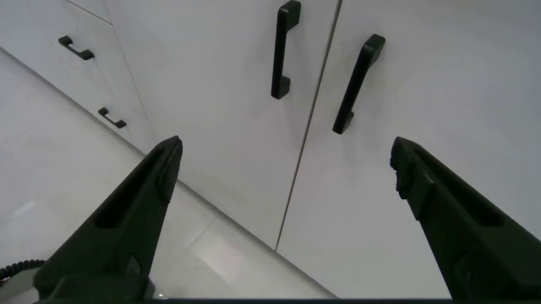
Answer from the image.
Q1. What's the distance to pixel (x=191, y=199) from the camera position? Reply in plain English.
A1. The z-distance from the camera to pixel (x=191, y=199) is 854 millimeters.

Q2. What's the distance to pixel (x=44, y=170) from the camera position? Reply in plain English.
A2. The z-distance from the camera to pixel (x=44, y=170) is 908 millimeters.

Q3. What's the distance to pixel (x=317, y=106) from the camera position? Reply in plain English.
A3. The z-distance from the camera to pixel (x=317, y=106) is 303 millimeters.

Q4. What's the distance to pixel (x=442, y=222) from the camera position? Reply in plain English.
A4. The z-distance from the camera to pixel (x=442, y=222) is 89 millimeters.

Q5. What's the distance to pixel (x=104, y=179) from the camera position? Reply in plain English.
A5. The z-distance from the camera to pixel (x=104, y=179) is 892 millimeters.

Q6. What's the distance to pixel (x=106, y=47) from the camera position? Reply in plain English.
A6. The z-distance from the camera to pixel (x=106, y=47) is 538 millimeters.

